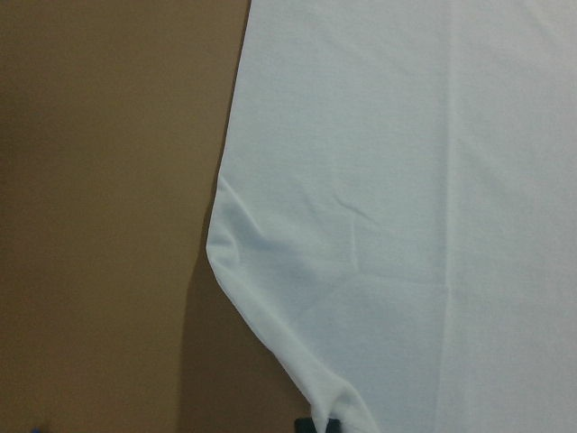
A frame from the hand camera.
[request] Give me the direct distance from the surface at 194,267 to the surface at 250,112.
1: 52 mm 2: 96 mm
[reply] 2
[request] Give me the direct distance from the surface at 343,15 to the surface at 57,342.
1: 125 mm 2: 255 mm
[reply] 2
[request] Give me the direct distance from the surface at 429,84 to the surface at 414,108.
[reply] 23 mm.
